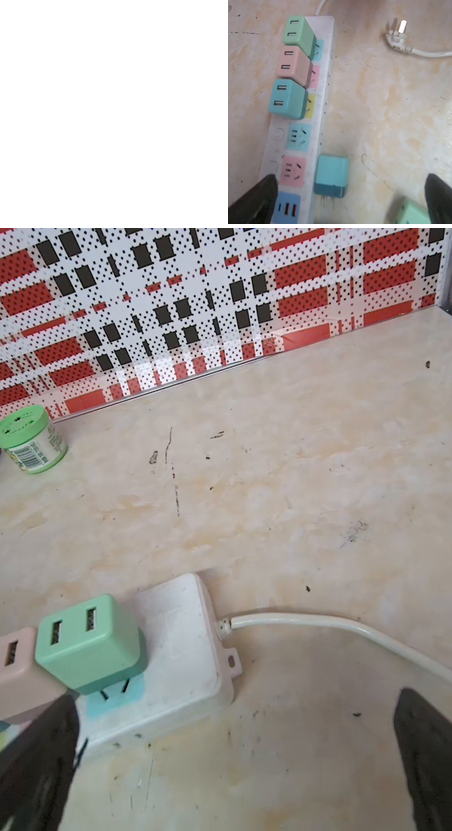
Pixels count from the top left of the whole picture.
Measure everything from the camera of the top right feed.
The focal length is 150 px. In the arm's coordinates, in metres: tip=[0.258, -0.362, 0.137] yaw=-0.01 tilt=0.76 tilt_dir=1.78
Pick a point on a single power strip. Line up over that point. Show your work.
Single power strip: at (328, 80)
Going straight down, the gripper lands at: (367, 160)
Gap right in the image ≈ -0.055 m
Gap up in the image ≈ 0.109 m
Image right, in the arm's axes = (cos(yaw), sin(yaw)) = (cos(-0.01), sin(-0.01)) = (1.000, -0.010)
Image up, in the arm's axes = (-sin(yaw), cos(yaw)) = (0.010, 1.000)
Move = gap right × image right + gap up × image up = -0.055 × (1.000, -0.010) + 0.109 × (0.010, 1.000) = (-0.054, 0.110) m
Target = tip + move = (0.258, -0.362) + (-0.054, 0.110) = (0.204, -0.252) m
Distance to move = √((-0.054)² + 0.110²) = 0.123 m
Lined up to begin with (within 0.02 m)? 0.123 ≥ 0.02, so no
